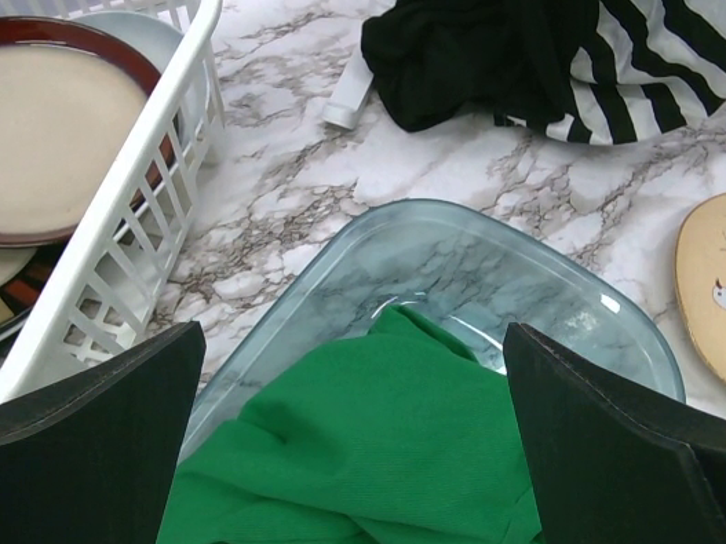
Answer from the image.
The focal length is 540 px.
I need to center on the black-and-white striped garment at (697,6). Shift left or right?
Right
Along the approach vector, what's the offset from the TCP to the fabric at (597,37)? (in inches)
15.1 in
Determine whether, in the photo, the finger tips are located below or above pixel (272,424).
Above
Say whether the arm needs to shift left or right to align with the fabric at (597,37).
Right
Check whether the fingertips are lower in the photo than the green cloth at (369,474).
No
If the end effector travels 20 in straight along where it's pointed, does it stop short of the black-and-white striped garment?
No
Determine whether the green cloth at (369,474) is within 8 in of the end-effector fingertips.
Yes
